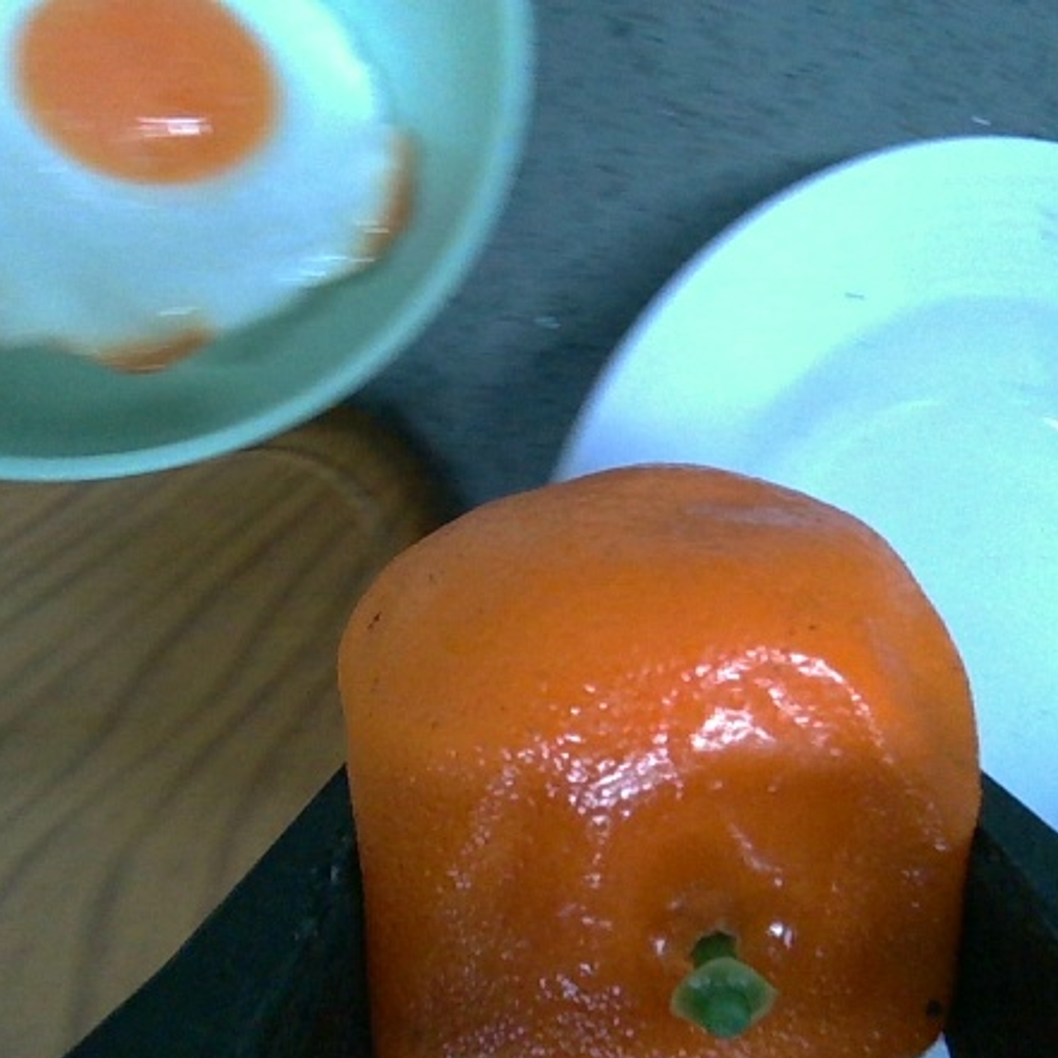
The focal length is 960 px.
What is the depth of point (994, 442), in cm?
21.8
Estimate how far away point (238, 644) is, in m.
0.171
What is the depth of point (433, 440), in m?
0.193
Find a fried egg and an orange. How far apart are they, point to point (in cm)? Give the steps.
Fried egg: pixel (157, 142), depth ≈ 15.6 cm
Orange: pixel (658, 819), depth ≈ 7.4 cm
Offset across the image ≈ 11.7 cm
Depth offset = 15.6 - 7.4 = 8.2 cm
Distance = sqrt(offset across the image^2 + depth offset^2) = sqrt(11.7^2 + 8.2^2) = 14.3 cm
